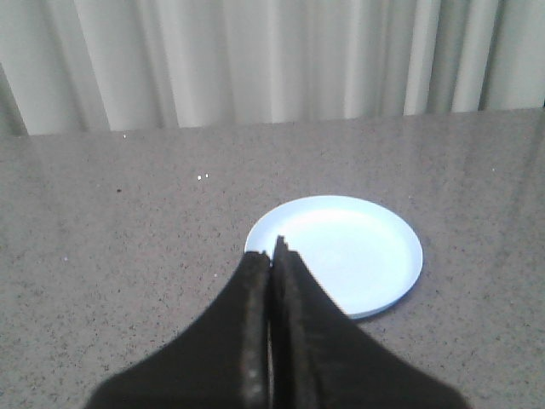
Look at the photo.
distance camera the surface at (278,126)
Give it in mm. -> It's 748 mm away.
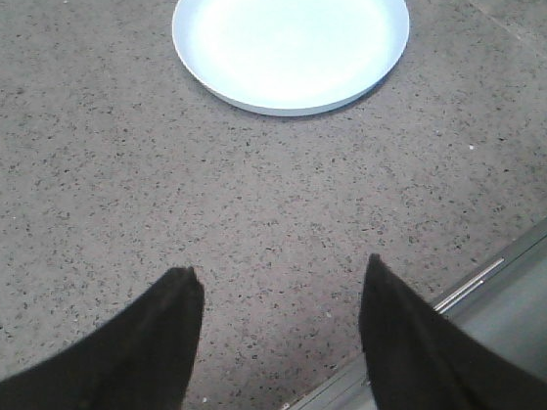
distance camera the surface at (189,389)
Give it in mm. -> It's 261 mm away.
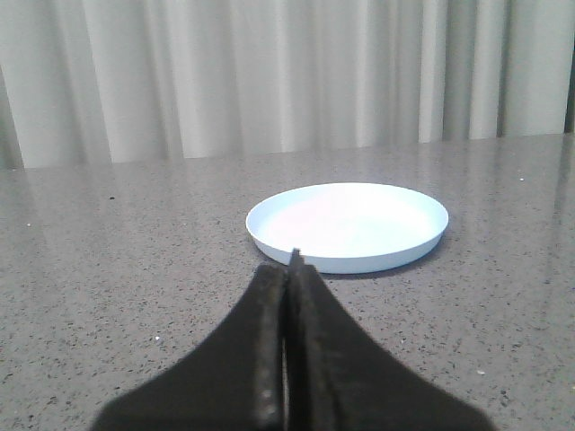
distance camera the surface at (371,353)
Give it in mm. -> It's 76 mm away.
